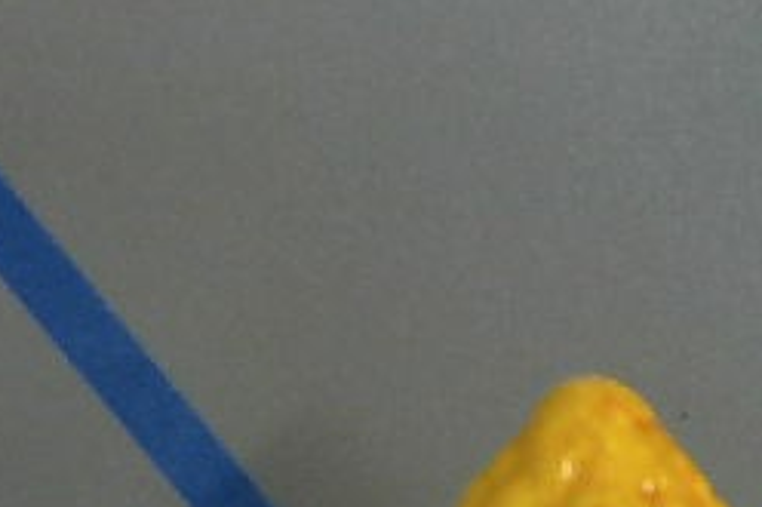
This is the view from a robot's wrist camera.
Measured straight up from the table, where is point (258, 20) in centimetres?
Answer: 0.0 cm.
